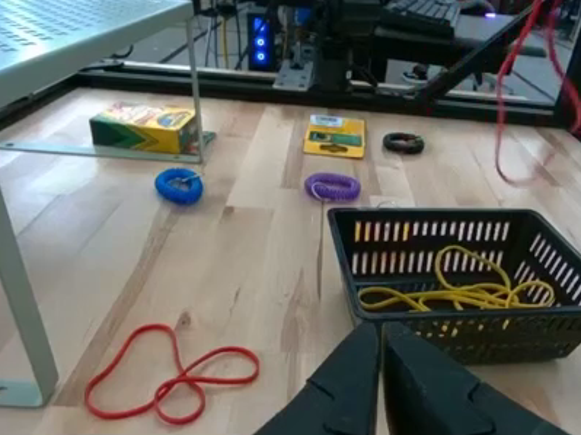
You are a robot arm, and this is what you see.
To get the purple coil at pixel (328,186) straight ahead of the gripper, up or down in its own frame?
down
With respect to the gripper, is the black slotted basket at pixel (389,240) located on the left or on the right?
right
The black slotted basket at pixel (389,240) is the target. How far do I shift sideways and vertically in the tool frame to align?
1.0 inches to the right; 1.9 inches down
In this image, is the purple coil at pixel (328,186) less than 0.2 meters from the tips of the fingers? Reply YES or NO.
NO
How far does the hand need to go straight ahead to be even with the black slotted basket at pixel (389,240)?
roughly 8.8 inches
